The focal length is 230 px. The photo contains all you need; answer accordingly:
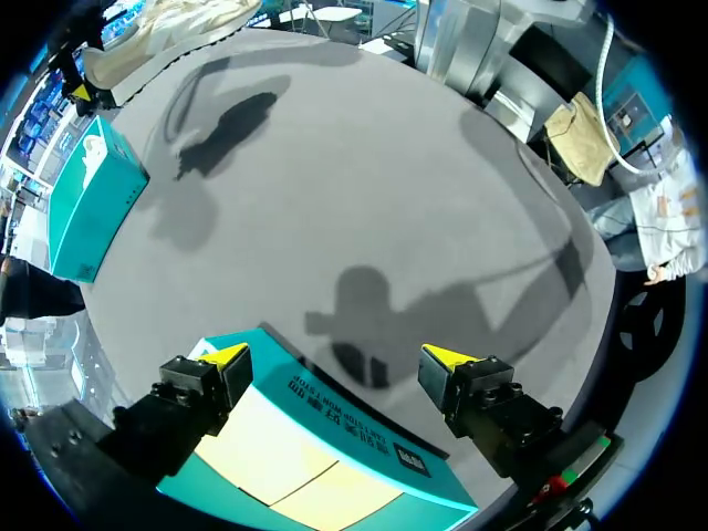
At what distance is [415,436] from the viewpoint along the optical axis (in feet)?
0.887

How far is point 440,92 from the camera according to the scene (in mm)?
382

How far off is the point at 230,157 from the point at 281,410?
0.398m

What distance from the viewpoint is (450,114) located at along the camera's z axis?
369 mm

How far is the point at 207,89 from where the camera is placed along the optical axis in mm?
399

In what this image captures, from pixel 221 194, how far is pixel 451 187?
378 millimetres

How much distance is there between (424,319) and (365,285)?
93 mm

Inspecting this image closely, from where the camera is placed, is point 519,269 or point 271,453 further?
point 519,269

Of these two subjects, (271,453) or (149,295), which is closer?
(271,453)

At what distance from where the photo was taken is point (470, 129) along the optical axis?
0.362m

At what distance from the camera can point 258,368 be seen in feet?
0.631

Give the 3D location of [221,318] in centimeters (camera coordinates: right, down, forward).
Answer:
(-18.3, 7.8, 30.3)

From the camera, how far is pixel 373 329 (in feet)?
0.988

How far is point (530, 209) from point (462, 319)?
25.7 centimetres

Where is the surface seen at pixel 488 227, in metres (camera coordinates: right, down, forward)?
(0.229, -0.061, 0.326)

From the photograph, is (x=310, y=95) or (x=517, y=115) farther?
(x=517, y=115)

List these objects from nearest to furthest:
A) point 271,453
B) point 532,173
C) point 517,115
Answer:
point 271,453 < point 532,173 < point 517,115

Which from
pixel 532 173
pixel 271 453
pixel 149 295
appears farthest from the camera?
pixel 532 173

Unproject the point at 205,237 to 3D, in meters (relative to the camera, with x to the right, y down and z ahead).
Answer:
(-0.227, -0.045, 0.325)

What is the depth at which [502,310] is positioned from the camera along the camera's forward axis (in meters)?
0.303

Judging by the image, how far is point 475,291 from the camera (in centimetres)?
30.8

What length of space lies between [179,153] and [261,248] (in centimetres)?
31.5

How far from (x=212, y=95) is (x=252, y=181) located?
337 mm
